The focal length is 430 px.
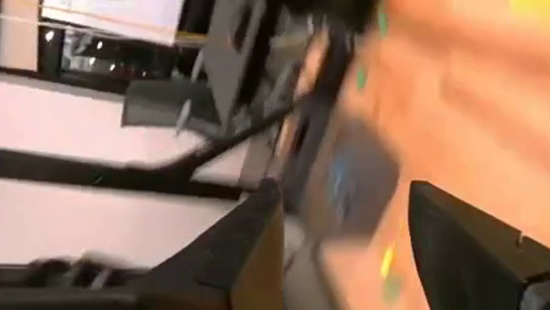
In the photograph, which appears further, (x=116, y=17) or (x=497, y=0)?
(x=116, y=17)

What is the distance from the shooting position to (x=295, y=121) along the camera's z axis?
0.653 m

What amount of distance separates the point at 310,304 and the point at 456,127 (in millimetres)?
380

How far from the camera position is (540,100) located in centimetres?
34.5

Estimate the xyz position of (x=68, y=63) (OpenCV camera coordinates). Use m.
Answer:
(-1.611, -0.724, 3.473)

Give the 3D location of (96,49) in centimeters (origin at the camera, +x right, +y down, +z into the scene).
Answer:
(-139.4, -82.9, 345.4)

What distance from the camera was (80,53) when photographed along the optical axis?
3.449 m

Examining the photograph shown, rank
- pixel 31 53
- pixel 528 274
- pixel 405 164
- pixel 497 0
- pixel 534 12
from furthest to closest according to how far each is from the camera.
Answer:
pixel 31 53 > pixel 405 164 > pixel 497 0 > pixel 534 12 > pixel 528 274

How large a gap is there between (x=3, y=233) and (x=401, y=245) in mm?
2875

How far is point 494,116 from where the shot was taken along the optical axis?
15.33 inches

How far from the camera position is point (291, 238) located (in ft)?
2.440

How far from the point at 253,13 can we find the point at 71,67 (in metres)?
2.924

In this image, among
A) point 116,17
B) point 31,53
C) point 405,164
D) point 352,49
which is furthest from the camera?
point 31,53

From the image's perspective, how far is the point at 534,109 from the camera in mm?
350

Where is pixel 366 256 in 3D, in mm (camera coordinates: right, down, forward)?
(119, 130, 558)

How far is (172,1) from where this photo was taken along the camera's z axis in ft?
9.949

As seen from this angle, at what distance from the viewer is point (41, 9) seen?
2.995m

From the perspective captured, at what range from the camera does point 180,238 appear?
3.408 metres

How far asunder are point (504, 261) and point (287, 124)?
2.051 feet

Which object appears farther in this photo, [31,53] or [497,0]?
[31,53]

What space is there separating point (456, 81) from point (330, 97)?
26.9 centimetres

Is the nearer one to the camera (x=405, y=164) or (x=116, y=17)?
(x=405, y=164)

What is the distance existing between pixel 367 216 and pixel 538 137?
0.234m
